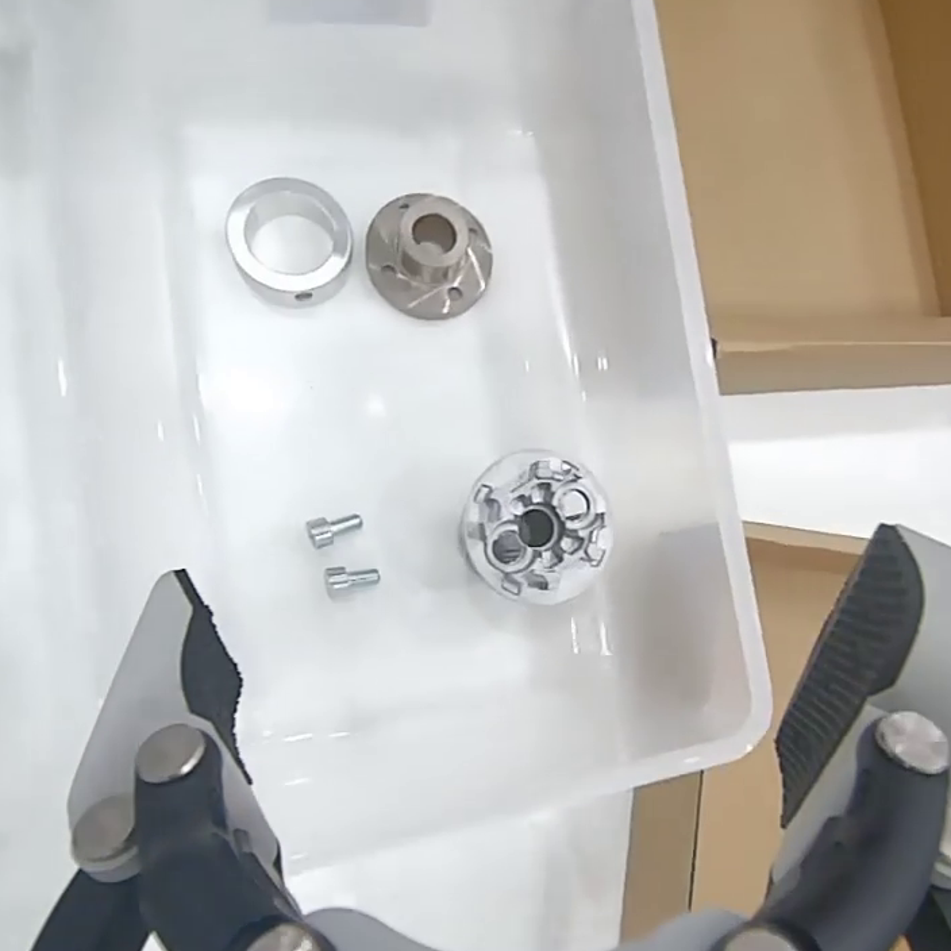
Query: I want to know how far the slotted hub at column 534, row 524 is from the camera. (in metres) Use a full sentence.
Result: The slotted hub at column 534, row 524 appears at a camera distance of 0.249 m.
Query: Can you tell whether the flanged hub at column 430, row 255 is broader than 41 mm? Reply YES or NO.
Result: YES
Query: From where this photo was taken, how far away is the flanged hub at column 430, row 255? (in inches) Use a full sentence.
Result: The estimated depth of the flanged hub at column 430, row 255 from the camera is 10.9 in.
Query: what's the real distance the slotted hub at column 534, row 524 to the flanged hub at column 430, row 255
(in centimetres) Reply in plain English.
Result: Straight-line distance, the slotted hub at column 534, row 524 to the flanged hub at column 430, row 255: 12.6 cm.
